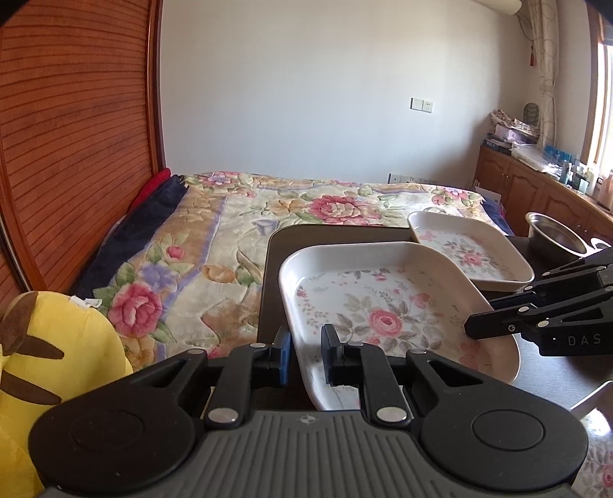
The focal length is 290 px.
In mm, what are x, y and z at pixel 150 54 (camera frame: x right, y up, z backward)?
(-563, 749, -677)

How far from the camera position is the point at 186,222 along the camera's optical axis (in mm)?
769

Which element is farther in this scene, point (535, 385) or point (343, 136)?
point (343, 136)

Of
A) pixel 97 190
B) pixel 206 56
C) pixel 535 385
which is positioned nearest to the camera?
pixel 535 385

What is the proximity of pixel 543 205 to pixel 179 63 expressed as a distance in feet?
8.388

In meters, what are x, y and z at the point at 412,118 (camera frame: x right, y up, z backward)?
(0.745, 1.073, -1.789)

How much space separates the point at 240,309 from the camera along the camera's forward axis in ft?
1.899

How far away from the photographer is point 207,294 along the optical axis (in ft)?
1.946

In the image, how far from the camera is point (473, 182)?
202.3 centimetres

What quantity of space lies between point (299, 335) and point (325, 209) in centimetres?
91.6

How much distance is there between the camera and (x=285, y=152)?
6.227 feet

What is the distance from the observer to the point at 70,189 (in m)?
0.477

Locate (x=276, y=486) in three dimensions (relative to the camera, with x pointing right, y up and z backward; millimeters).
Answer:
(-6, -40, -40)

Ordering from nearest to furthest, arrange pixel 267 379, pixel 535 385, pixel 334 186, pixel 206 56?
1. pixel 267 379
2. pixel 535 385
3. pixel 334 186
4. pixel 206 56

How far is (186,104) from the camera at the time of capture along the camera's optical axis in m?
1.626

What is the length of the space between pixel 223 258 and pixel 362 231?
18.07 inches

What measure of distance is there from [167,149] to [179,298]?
1.727m

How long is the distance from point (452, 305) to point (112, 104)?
0.925 m

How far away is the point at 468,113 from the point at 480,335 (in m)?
2.294

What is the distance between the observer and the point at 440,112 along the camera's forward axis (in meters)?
1.751

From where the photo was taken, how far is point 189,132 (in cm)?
174.4

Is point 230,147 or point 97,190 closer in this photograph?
point 97,190

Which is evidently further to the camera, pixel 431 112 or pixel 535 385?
pixel 431 112
